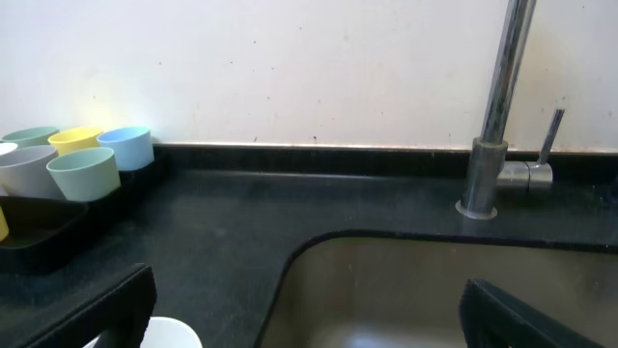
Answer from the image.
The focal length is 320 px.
forward fingertip travel left to the faucet:
26.6 cm.
end effector lateral offset to the green cup @ [82, 170]:
29.4 cm to the left.
end effector to the green cup @ [82, 170] axial:
27.9 cm.
the faucet lateral position vs fingertips:
21.8 cm to the right.
